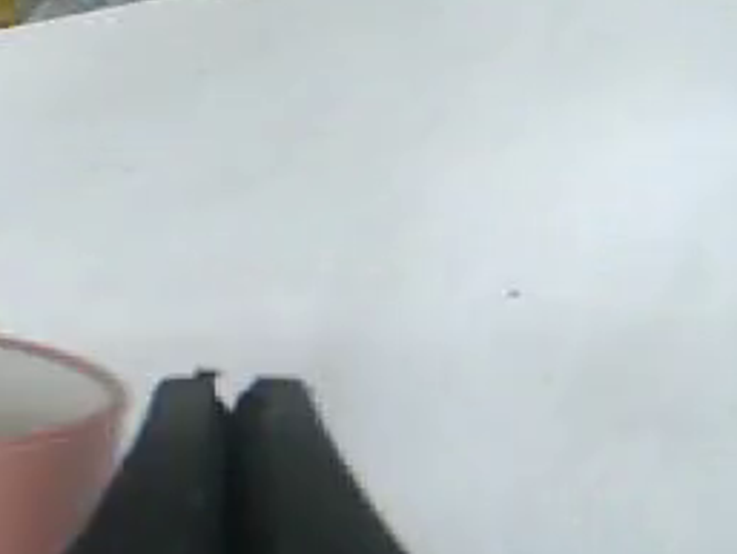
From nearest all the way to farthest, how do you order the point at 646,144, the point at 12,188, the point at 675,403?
the point at 675,403
the point at 646,144
the point at 12,188

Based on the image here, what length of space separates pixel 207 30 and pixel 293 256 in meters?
0.161

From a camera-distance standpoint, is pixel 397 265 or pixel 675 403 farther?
pixel 397 265

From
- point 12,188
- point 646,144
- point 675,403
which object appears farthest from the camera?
point 12,188

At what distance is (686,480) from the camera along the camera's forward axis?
1.454 ft

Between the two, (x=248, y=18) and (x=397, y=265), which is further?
(x=248, y=18)

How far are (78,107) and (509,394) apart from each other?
28.1 centimetres

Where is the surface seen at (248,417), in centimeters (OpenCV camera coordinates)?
(-0.9, 1.1, 10.8)

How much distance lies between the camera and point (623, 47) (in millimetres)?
553

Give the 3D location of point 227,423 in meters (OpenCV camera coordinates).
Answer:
(-0.011, 0.011, 0.107)

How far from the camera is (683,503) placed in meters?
0.439

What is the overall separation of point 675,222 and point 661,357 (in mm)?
55

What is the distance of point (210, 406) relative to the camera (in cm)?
10.9

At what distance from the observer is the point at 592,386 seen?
0.469 metres

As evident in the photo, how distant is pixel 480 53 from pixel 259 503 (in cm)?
49.6

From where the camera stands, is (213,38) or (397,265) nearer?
(397,265)

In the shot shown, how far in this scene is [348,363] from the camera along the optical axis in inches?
20.03

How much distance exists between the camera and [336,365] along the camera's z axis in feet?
1.674

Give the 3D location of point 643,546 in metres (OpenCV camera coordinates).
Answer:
(0.078, 0.076, 0.432)

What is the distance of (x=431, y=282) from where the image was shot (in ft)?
1.692

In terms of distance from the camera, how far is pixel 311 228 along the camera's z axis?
1.815ft

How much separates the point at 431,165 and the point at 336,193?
0.039 meters
